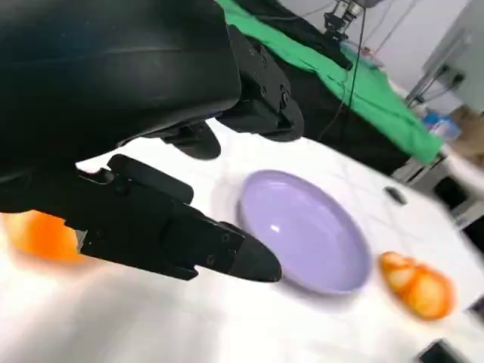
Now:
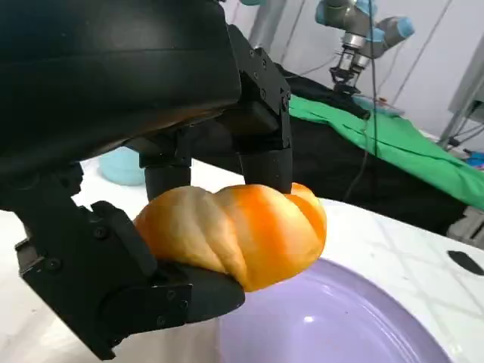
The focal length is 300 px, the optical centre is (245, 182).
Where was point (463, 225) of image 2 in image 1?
[404, 171]
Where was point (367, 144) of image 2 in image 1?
[344, 95]
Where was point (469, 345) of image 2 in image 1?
[379, 239]
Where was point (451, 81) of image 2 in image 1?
[433, 38]
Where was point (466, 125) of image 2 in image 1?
[432, 86]
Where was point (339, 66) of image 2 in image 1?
[333, 13]
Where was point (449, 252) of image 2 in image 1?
[387, 188]
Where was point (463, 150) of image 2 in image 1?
[425, 107]
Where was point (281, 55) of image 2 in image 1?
out of view
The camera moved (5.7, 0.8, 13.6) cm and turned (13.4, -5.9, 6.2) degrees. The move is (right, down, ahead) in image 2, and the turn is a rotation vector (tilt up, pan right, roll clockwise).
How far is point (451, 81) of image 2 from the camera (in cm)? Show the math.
In image 1: (433, 38)
Lens distortion: small
With the camera's turn undone = (433, 38) rotated by (-13.4, 5.9, -6.2) degrees = (446, 90)
Disparity in y = 90 - 81 = 9 px, too small to triangulate
Estimated depth ≈ 178.4 cm
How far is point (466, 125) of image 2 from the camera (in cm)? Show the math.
In image 1: (432, 86)
Lens distortion: small
With the camera's turn undone = (432, 86) rotated by (-13.4, 5.9, -6.2) degrees = (458, 134)
Disparity in y = 134 - 125 = 9 px, too small to triangulate
Estimated depth ≈ 124.5 cm
